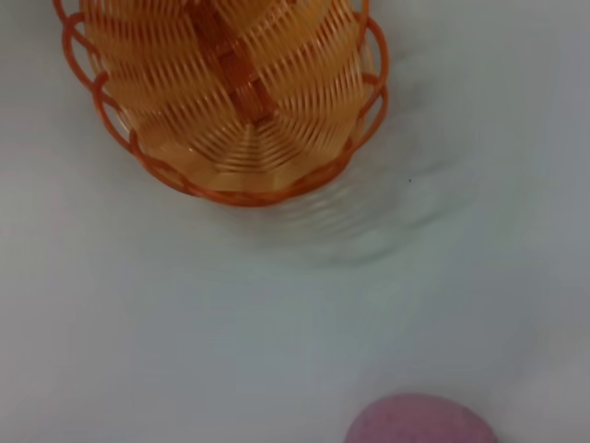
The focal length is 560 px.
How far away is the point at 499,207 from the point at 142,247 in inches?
6.54

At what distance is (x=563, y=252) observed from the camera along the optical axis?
0.250 meters

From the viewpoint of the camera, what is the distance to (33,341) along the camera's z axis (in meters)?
0.248

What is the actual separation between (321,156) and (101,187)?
109mm

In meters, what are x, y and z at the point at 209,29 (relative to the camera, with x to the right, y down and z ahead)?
(-0.046, -0.098, 0.286)

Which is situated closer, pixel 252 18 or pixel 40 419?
pixel 40 419

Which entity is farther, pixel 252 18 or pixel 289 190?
pixel 252 18

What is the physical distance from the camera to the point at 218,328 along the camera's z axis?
246 mm

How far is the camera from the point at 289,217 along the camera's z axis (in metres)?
0.262

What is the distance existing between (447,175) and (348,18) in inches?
3.43

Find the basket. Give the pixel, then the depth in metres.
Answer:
(231, 88), 0.273 metres

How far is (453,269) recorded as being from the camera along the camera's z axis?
0.250 metres

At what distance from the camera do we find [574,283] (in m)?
0.245

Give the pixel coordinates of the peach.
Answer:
(421, 420)

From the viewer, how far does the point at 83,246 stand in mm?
262

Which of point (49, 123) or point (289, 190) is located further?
point (49, 123)

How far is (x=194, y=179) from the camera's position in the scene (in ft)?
0.784

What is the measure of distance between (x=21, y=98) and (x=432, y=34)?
21.5cm

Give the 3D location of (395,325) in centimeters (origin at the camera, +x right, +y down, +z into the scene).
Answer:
(4.1, 4.5, 24.3)
